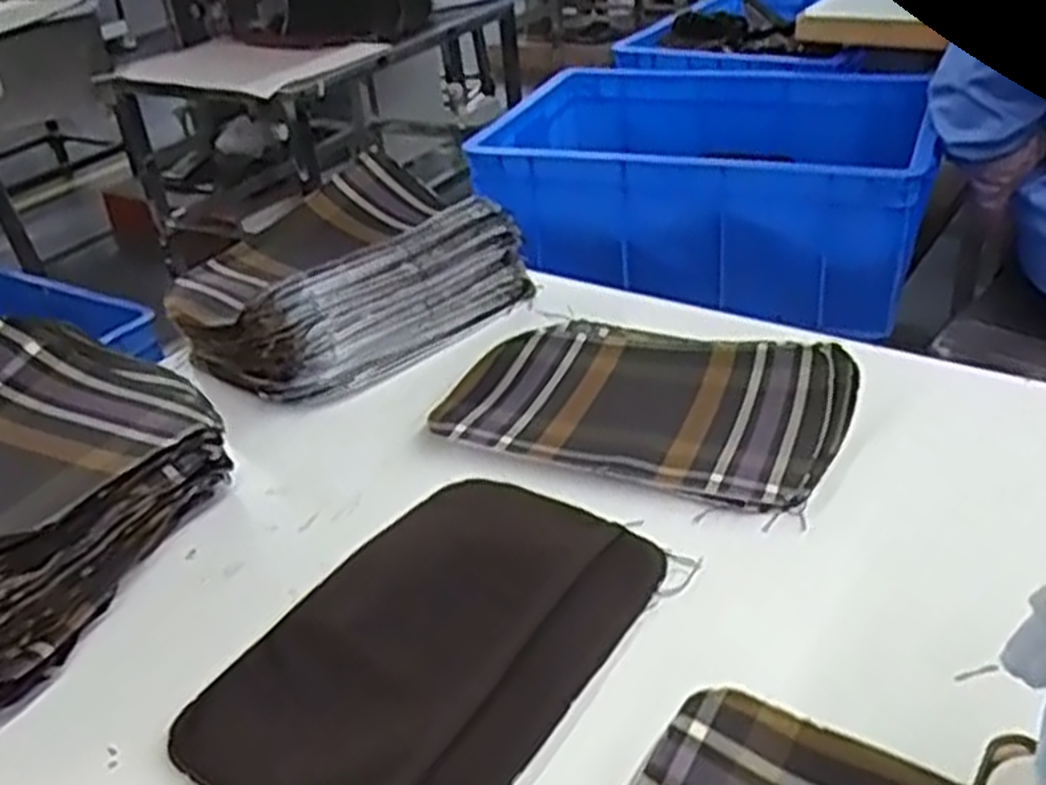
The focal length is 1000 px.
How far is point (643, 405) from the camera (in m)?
0.535
